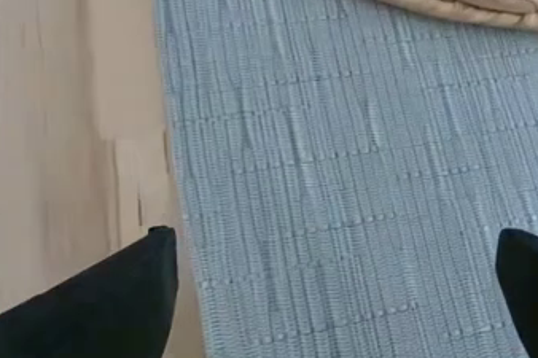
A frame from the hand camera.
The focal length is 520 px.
The remaining forward travel before the fingers are even with the blue-grey placemat at pixel (430,188) is 7.3 centimeters.
The lateral correction needed for the blue-grey placemat at pixel (430,188) is to the right.
